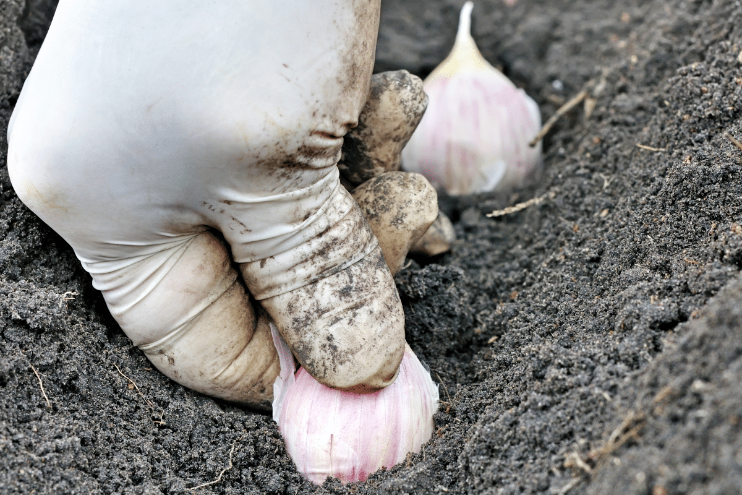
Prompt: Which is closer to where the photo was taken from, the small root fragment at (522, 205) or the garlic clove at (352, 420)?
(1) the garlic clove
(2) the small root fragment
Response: 1

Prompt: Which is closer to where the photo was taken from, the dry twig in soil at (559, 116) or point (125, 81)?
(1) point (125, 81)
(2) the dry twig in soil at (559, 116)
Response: 1

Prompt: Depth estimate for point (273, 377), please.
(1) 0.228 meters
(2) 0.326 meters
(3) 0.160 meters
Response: 3

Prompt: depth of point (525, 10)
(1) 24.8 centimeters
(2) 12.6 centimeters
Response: 1

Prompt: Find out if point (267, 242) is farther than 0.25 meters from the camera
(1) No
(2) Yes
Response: 1

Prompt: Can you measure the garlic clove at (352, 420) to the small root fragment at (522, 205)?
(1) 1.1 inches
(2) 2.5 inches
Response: 2

